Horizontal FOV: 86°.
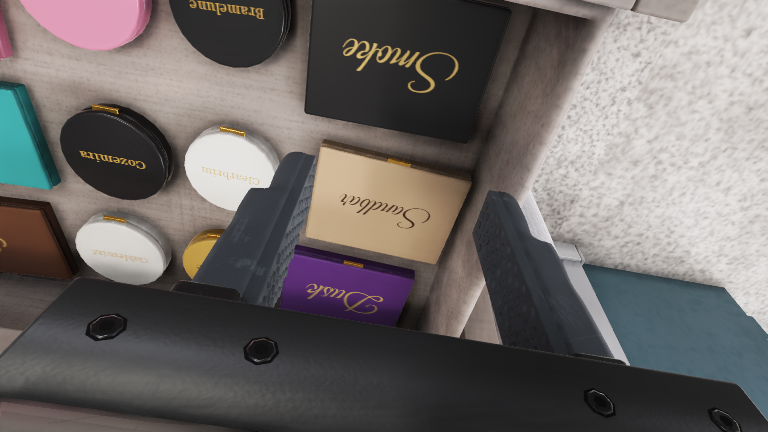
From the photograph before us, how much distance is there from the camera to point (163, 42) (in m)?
0.247

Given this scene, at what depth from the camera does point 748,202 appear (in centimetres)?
103.9

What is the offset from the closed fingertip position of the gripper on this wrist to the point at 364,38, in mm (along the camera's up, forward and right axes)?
(90, 76, -16)

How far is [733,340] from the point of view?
1046 millimetres

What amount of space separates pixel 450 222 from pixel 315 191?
99 mm

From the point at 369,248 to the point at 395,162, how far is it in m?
0.078

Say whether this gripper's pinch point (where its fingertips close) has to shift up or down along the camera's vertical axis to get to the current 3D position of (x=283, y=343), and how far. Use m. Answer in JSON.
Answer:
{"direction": "down", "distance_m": 0.026}

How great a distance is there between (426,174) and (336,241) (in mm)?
89

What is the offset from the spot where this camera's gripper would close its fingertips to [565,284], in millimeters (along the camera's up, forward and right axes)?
(-25, -44, 42)

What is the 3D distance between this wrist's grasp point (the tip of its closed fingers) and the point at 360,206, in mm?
146

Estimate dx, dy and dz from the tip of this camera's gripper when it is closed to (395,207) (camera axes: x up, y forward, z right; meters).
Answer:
(-0.001, 0.144, 0.003)

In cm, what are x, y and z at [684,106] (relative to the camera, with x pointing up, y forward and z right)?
(23.7, 90.0, 65.0)

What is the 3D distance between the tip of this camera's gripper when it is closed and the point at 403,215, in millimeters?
148

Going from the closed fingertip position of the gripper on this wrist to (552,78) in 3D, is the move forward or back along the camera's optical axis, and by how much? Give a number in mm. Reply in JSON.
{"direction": "forward", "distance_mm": 38}

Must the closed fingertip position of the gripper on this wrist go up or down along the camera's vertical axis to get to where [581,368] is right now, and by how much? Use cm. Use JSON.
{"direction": "down", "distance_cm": 3.2}

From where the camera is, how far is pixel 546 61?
0.200m

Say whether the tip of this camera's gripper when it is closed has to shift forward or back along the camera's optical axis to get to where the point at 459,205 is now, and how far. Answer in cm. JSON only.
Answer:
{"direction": "forward", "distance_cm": 14.0}

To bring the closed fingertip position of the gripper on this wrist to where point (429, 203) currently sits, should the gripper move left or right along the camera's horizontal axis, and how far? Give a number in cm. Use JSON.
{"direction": "right", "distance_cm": 2.7}

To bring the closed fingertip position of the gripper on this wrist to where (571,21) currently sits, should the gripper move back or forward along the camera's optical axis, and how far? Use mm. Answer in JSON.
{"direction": "forward", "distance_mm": 28}

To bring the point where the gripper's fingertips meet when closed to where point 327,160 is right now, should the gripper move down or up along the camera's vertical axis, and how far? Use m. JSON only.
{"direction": "up", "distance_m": 0.029}
